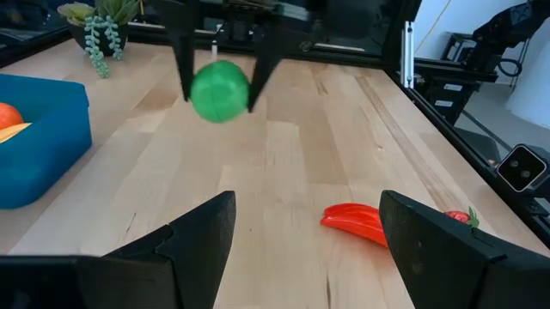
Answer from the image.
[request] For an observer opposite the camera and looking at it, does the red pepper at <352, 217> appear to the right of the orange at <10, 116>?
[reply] no
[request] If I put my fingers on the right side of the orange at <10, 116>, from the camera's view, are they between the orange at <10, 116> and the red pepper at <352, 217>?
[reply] yes
